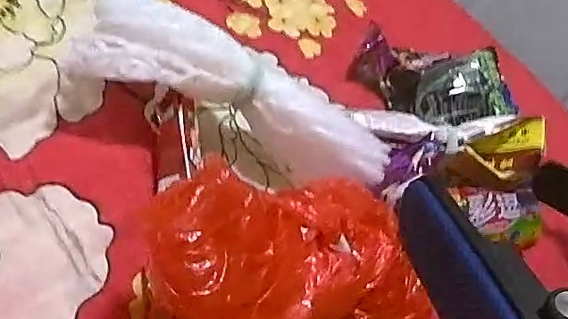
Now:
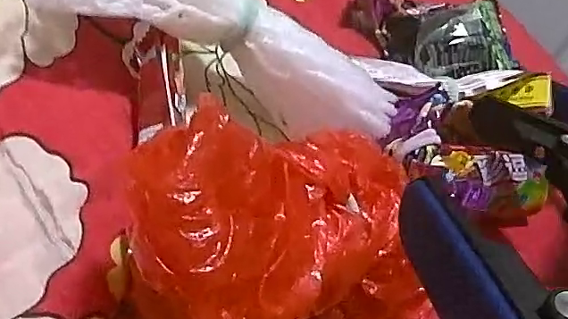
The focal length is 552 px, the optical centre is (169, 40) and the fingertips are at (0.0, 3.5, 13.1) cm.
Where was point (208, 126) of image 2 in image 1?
[209, 181]
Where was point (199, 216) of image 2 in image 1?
[200, 251]
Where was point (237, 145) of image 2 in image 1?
[234, 195]
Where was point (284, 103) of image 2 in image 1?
[288, 154]
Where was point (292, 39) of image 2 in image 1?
[295, 99]
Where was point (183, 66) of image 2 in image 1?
[198, 123]
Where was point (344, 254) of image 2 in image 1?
[333, 287]
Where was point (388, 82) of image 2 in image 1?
[388, 133]
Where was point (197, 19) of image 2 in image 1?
[210, 83]
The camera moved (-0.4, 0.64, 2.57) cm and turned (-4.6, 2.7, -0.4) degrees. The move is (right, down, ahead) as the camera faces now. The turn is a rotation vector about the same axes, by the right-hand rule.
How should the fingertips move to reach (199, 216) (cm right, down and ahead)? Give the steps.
In image 1: (200, 251)
Lens distortion: too large to triangulate
Depth: about 10.3 cm
Right of the camera = (x - centre x) * depth / focal length = (199 - 169) * 10.3 / 552 = 0.6 cm
Down from the camera = (y - centre y) * depth / focal length = (216 - 40) * 10.3 / 552 = 3.3 cm
Offset = (right, down, depth) - fingertips = (0.6, 3.3, 10.3) - (0.0, 3.5, 13.1) = (0.6, -0.2, -2.8) cm
Would the fingertips close on that exact spot? maybe
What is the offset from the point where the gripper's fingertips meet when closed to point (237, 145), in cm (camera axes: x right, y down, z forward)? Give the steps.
In image 1: (234, 195)
Lens distortion: small
Corrected for the turn = (234, 195) rotated by (4.6, -2.7, 0.4) degrees = (206, 148)
Shift in x = 206 - 237 = -31 px
Pixels from centre = 206 - 169 = 37 px
Depth = (focal length * move right - pixels from centre * move ahead) / shift = (552 * (-0.4) - 37 * 2.57) / (-31) = (-220.8 - 95.09) / (-31) = -315.89 / (-31) = 10.2 cm
Right of the camera = (x - centre x) * depth / focal length = (237 - 169) * 10.2 / 552 = 1.3 cm
Down from the camera = (y - centre y) * depth / focal length = (145 - 40) * 10.2 / 552 = 1.9 cm
Offset = (right, down, depth) - fingertips = (1.3, 1.9, 10.2) - (0.0, 3.5, 13.1) = (1.3, -1.6, -2.9) cm
Would the fingertips close on that exact spot? no
